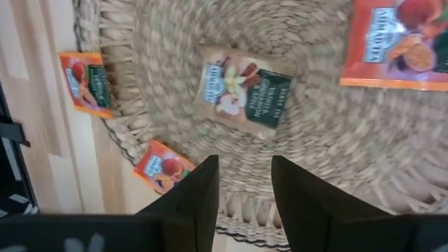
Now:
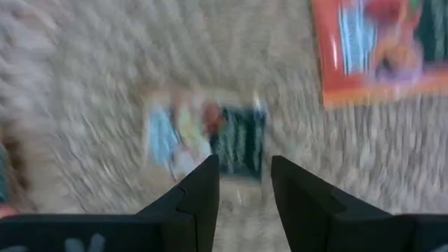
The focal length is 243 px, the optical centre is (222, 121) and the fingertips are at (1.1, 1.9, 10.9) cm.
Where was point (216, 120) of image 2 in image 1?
[254, 77]
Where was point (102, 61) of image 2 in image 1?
[177, 18]
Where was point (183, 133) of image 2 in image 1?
[228, 82]
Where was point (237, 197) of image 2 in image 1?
[258, 134]
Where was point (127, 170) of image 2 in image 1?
[185, 100]
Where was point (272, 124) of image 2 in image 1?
[295, 88]
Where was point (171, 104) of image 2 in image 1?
[222, 58]
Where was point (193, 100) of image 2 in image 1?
[239, 59]
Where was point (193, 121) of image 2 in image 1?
[236, 75]
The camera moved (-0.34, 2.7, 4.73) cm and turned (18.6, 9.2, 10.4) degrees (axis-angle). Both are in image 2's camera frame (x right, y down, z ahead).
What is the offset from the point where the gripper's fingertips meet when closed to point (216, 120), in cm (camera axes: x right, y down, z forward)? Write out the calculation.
In image 1: (254, 77)
Lens distortion: small
With the camera's turn undone = (254, 77) rotated by (-18.6, -9.2, -10.4) degrees = (213, 155)
Disparity in y = 155 - 120 = 35 px
Pixels from centre = 155 - 121 = 34 px
Depth = (focal length * move down - pixels from centre * move ahead) / disparity = (243 * 2.7 - 34 * 4.73) / 35 = (656.1 - 160.82) / 35 = 495.28 / 35 = 14.2 cm
Right of the camera = (x - centre x) * depth / focal length = (216 - 222) * 14.2 / 243 = -0.4 cm
Down from the camera = (y - centre y) * depth / focal length = (120 - 121) * 14.2 / 243 = -0.1 cm
Offset = (right, down, depth) - fingertips = (-0.4, -0.1, 14.2) - (1.1, 1.9, 10.9) = (-1.5, -2.0, 3.3) cm
Would closing now pinch that exact spot? no
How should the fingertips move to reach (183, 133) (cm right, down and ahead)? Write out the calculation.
In image 1: (228, 82)
Lens distortion: small
With the camera's turn undone = (228, 82) rotated by (-18.6, -9.2, -10.4) degrees = (189, 165)
Disparity in y = 165 - 133 = 32 px
Pixels from centre = 165 - 121 = 44 px
Depth = (focal length * move down - pixels from centre * move ahead) / disparity = (243 * 2.7 - 44 * 4.73) / 32 = (656.1 - 208.12) / 32 = 447.98 / 32 = 14.0 cm
Right of the camera = (x - centre x) * depth / focal length = (183 - 222) * 14.0 / 243 = -2.2 cm
Down from the camera = (y - centre y) * depth / focal length = (133 - 121) * 14.0 / 243 = 0.7 cm
Offset = (right, down, depth) - fingertips = (-2.2, 0.7, 14.0) - (1.1, 1.9, 10.9) = (-3.3, -1.2, 3.1) cm
Would closing now pinch that exact spot? no
